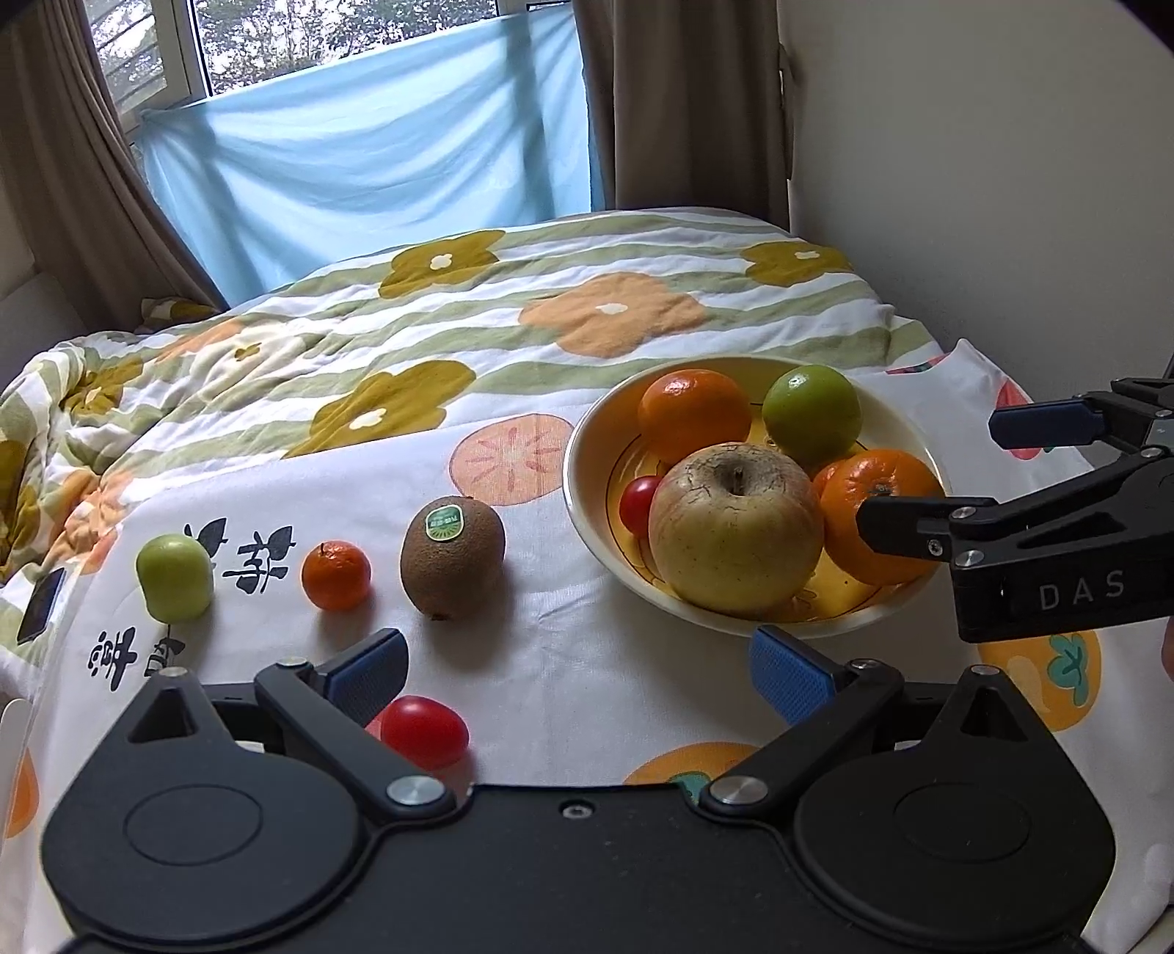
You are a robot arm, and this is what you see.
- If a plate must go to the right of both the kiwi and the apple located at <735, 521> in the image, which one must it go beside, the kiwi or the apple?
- the apple
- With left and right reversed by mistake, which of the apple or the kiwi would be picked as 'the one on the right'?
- the kiwi
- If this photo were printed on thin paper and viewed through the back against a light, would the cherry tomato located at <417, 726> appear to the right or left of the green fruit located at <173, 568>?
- left
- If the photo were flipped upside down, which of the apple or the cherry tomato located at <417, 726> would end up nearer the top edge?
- the cherry tomato
